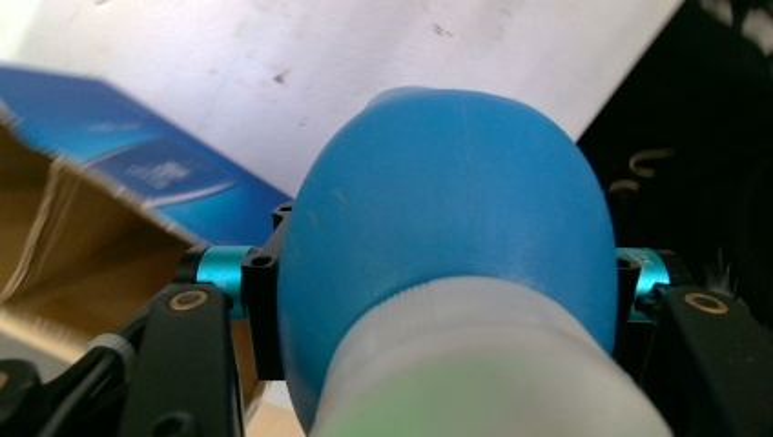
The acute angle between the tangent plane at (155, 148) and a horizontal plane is 88 degrees.
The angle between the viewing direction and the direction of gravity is 16 degrees.
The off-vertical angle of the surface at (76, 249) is 3 degrees.
